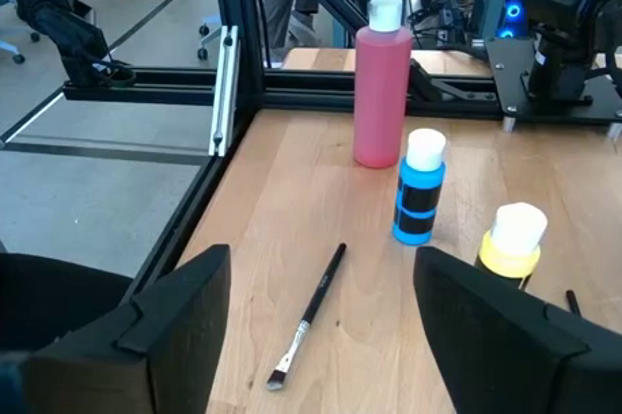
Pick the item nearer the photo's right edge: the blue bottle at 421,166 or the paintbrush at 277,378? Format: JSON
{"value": "the blue bottle"}
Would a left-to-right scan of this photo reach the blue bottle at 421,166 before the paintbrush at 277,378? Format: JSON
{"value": "no"}
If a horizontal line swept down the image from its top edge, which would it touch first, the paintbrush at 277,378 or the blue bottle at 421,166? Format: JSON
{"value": "the blue bottle"}
